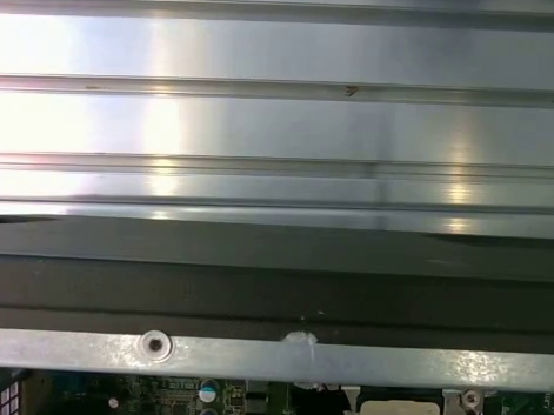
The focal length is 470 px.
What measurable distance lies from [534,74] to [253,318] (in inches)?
9.59

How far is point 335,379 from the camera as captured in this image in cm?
7.4

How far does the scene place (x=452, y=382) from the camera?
74mm

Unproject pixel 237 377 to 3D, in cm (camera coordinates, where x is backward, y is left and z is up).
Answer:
(-7.5, 0.7, -2.8)

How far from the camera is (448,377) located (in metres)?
0.07

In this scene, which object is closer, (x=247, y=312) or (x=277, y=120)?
(x=247, y=312)

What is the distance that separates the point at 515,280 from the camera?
0.07m

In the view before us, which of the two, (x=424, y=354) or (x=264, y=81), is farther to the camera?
(x=264, y=81)

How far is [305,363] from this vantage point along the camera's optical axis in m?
0.07

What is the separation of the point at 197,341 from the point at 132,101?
20.5 centimetres

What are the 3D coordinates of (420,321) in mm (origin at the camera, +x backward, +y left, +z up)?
(-73, -23, -18)

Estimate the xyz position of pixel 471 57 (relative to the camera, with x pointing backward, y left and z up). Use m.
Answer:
(-0.250, -0.104, 0.081)

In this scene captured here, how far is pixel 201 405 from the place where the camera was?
0.23 meters

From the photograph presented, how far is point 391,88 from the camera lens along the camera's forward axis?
25.2cm

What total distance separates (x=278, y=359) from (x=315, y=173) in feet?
0.61

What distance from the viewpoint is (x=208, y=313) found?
0.07 metres

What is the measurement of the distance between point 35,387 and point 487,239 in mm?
234

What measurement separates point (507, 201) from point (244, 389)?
17.3 centimetres

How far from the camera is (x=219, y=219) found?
254mm

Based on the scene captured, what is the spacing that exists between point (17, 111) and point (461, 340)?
0.26 metres

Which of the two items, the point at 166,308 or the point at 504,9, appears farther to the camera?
the point at 504,9
